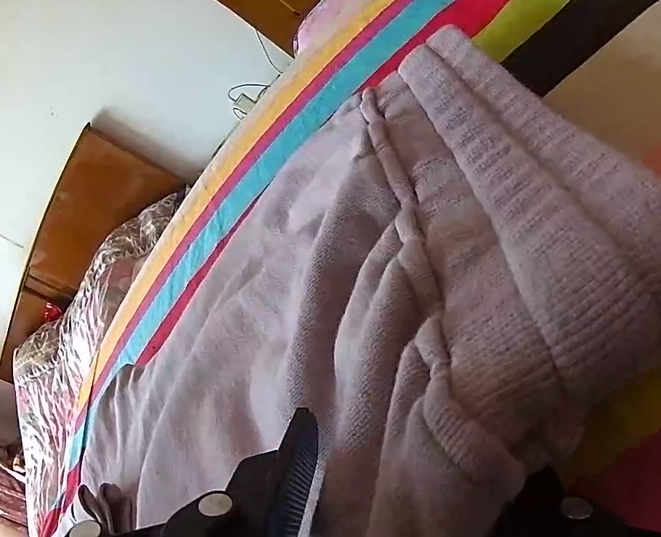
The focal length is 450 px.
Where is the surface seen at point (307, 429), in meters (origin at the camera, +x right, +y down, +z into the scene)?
(-0.007, 0.042, 0.112)

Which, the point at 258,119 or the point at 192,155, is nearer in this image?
the point at 258,119

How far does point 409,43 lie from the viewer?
10.97 inches

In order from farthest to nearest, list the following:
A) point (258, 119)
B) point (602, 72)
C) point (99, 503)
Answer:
point (258, 119) > point (99, 503) > point (602, 72)

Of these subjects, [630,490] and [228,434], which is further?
[228,434]

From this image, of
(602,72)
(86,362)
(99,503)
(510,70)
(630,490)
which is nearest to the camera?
(630,490)

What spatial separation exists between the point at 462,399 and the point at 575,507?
3.2 cm

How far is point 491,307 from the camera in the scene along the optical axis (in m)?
0.09

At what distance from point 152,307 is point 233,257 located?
0.785ft

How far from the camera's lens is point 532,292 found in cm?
8.5

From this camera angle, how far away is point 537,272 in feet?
0.28

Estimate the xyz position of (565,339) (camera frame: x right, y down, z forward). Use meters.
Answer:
(0.044, 0.013, 0.076)

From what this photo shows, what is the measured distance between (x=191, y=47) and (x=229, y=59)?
14.8 centimetres

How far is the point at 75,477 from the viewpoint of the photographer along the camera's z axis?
506mm

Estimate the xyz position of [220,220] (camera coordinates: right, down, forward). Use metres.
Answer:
(-0.099, -0.044, 0.395)

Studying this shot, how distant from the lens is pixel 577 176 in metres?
0.10

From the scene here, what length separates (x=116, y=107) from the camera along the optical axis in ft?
4.78

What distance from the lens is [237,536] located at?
72mm

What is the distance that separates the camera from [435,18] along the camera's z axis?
0.890 feet

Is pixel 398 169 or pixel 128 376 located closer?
pixel 398 169

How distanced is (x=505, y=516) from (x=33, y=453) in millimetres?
2169

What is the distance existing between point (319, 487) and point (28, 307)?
2.19 metres
